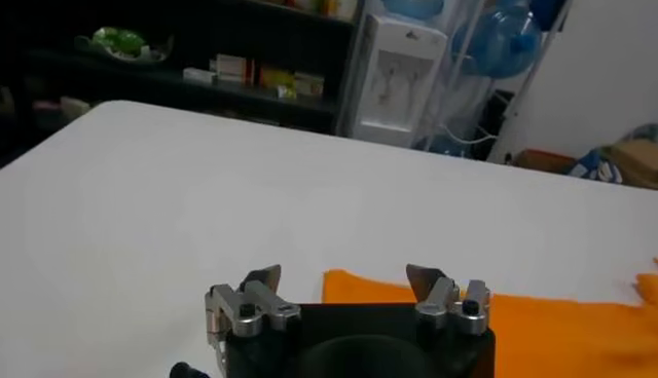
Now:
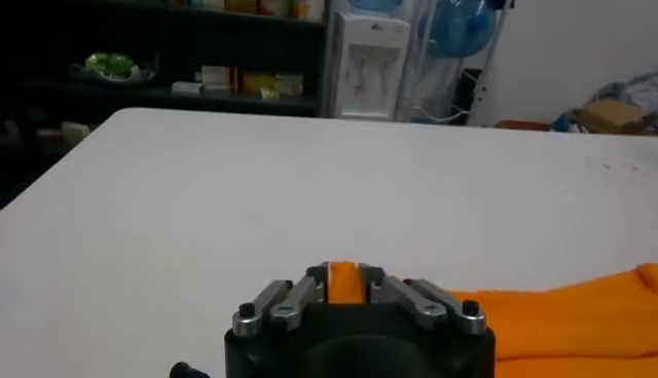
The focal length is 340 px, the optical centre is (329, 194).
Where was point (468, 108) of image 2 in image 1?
[496, 132]
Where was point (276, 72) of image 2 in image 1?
[295, 70]
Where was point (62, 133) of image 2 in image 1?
[60, 107]
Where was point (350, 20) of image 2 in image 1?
[384, 23]
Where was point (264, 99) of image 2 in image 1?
[280, 97]
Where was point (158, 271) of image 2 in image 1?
out of view
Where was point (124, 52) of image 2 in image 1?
[136, 30]
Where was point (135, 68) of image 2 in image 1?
[145, 48]
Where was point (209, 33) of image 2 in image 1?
[229, 20]
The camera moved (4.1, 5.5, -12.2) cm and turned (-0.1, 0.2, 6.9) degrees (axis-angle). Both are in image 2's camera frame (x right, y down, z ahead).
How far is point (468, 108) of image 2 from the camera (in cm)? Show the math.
Match in image 1: (496, 132)
Lens distortion: small
With the camera's turn undone = (496, 132) rotated by (0.1, -0.2, -6.9) degrees = (486, 112)
Disparity in x = 486 - 468 = 18 px
Pixels from centre = 486 - 329 = 157 px
Depth = (focal length × move right - pixels from centre × move ahead) / disparity = (340 × 4.1 - 157 × (-12.2)) / 18 = (1394 - (-1915.4)) / 18 = 3309.4 / 18 = 183.9 cm
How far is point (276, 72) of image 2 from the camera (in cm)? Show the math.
Match in image 1: (295, 70)
Lens distortion: small
With the camera's turn undone = (295, 70) rotated by (0.1, -0.2, -6.9) degrees = (279, 74)
Disparity in x = 279 - 276 = 3 px, too small to triangulate
Estimated depth ≈ 182.8 cm
